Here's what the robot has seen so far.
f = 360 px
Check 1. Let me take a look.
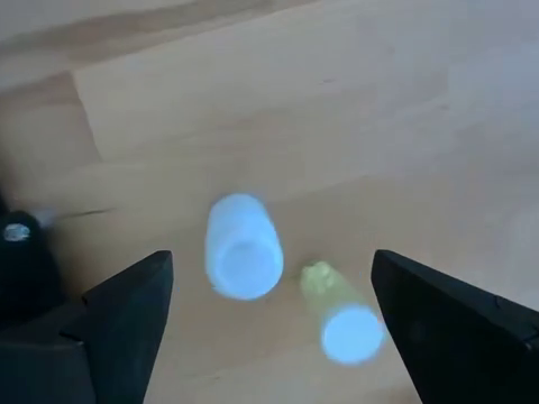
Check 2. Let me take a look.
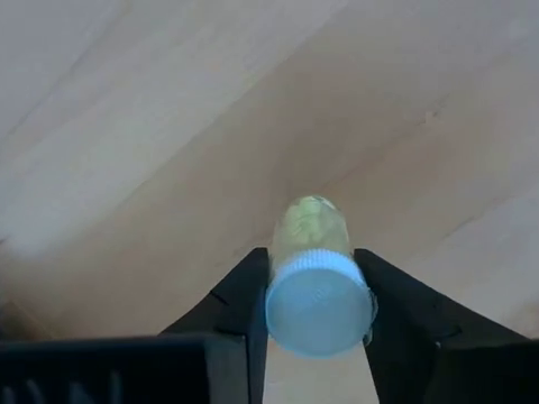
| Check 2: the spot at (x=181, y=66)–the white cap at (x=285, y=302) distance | 4 in |
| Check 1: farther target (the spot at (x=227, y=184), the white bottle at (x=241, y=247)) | the spot at (x=227, y=184) |
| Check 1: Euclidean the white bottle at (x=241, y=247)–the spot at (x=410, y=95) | 5 in |
